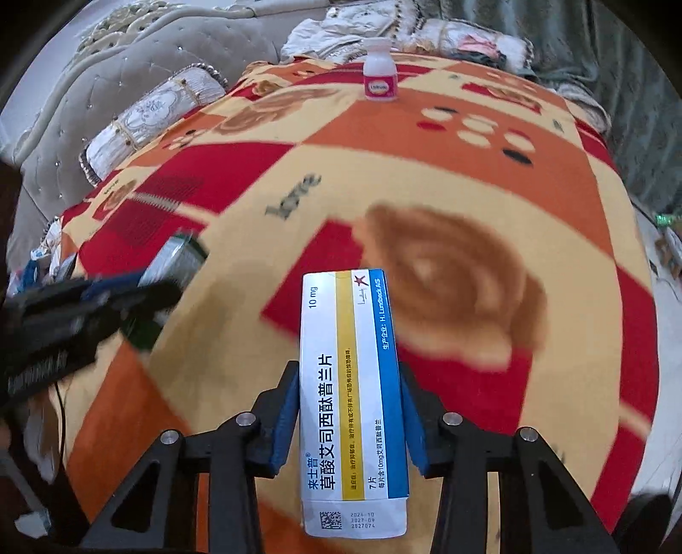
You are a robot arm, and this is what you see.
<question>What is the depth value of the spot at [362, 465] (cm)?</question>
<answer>about 8.2 cm</answer>
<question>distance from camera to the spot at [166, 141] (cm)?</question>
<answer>about 51.0 cm</answer>
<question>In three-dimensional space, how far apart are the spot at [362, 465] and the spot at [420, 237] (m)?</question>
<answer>about 0.138 m</answer>
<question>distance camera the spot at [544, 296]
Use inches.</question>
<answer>about 5.2 in</answer>
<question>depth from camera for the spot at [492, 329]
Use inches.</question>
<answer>about 5.0 in</answer>
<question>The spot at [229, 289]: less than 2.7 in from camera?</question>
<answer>nope</answer>
